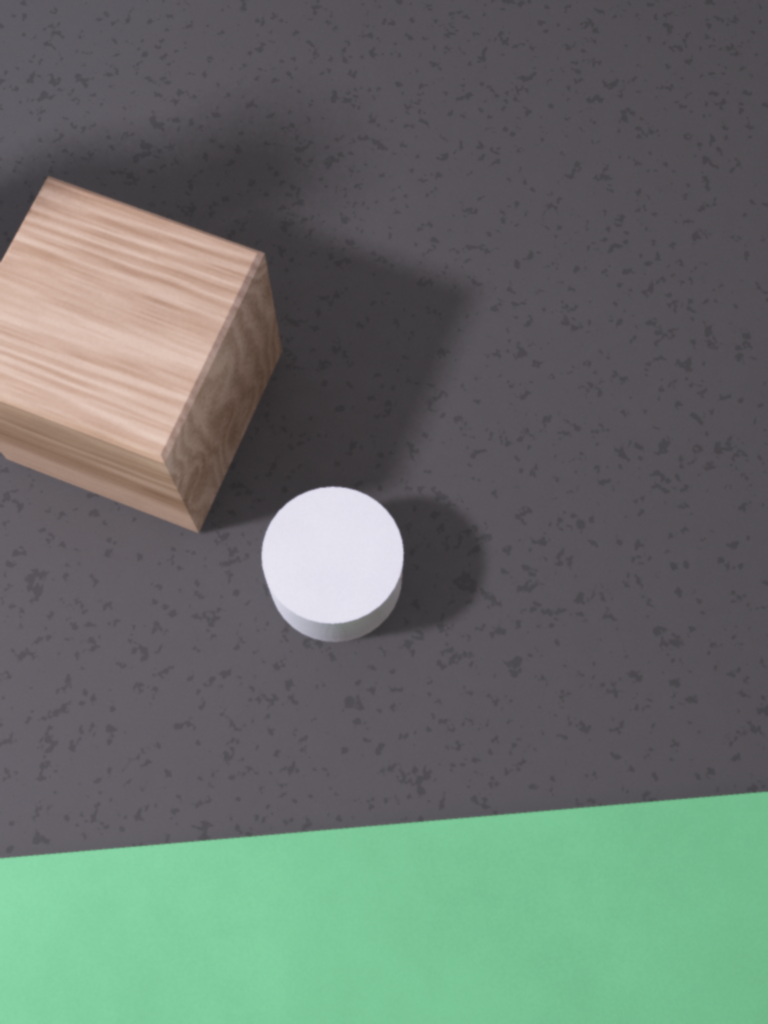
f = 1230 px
Q1. What is the depth value of point column 324, row 517?
1) 599 mm
2) 325 mm
A1. 2)

Q2. Is the block at pixel column 130, row 351 more in the foreground than point column 606, row 352?
1) Yes
2) No
A2. 1)

Q3. What's the z-distance of the cap at pixel column 333, row 563 from the camera?
1) 601 mm
2) 321 mm
A3. 2)

Q4. What's the camera depth reading for point column 201, row 369?
1) 298 mm
2) 626 mm
3) 1315 mm
4) 2763 mm
A4. 1)

Q5. Where along the depth axis is point column 599, row 738, counting from the camera?
1) 331 mm
2) 71 mm
3) 153 mm
4) 33 mm
A5. 1)

Q6. how far apart the block at pixel column 130, row 351 and point column 564, row 449
1) 129 mm
2) 65 mm
3) 91 mm
4) 182 mm
A6. 1)

Q7. Estimate the camera's range to point column 564, row 449.
1) 356 mm
2) 690 mm
3) 1337 mm
4) 184 mm
A7. 1)

